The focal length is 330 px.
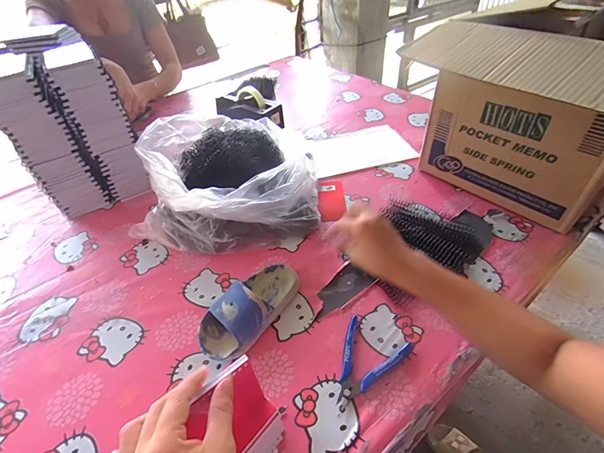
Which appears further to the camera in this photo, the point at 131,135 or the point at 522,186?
the point at 131,135

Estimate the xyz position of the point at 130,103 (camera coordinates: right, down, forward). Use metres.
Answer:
(-0.485, -0.347, 0.932)

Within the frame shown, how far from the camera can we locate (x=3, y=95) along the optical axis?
55.9 centimetres

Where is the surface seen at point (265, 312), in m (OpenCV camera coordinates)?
(-0.052, 0.122, 0.466)

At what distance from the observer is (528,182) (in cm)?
58.1

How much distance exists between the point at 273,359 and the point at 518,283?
1.287ft

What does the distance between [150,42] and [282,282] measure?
1168mm

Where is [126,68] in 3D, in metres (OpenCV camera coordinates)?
(-0.691, -0.622, 1.297)

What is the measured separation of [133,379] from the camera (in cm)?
45.0

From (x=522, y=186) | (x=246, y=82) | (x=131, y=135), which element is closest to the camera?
(x=522, y=186)

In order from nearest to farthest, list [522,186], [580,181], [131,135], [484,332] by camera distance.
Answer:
[484,332]
[580,181]
[522,186]
[131,135]

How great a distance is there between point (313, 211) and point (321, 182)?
14.4 cm

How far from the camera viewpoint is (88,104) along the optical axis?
0.615m

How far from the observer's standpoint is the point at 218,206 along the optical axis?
49.3 centimetres

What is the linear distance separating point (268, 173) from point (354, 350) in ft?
1.026

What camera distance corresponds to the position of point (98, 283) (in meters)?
0.574

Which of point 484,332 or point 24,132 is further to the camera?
point 24,132

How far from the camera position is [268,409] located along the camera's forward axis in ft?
1.149

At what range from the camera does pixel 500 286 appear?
517 mm

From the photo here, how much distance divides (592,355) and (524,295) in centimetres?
20.8

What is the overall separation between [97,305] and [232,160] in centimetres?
33.2

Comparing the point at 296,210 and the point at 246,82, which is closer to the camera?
the point at 296,210

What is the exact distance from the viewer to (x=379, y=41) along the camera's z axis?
219.1 cm
